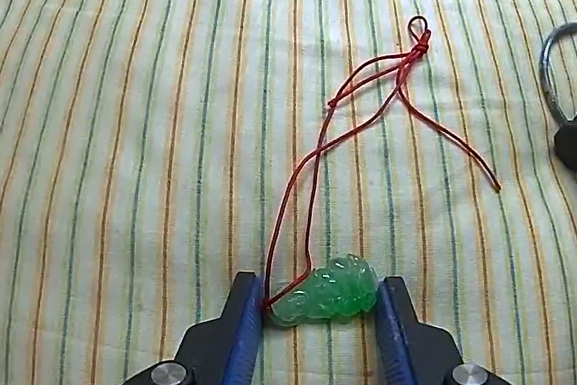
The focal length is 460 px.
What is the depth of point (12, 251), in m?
0.11
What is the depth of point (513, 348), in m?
0.12
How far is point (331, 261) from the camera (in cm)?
12.4
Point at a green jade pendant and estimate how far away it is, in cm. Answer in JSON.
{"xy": [324, 296], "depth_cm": 11.7}
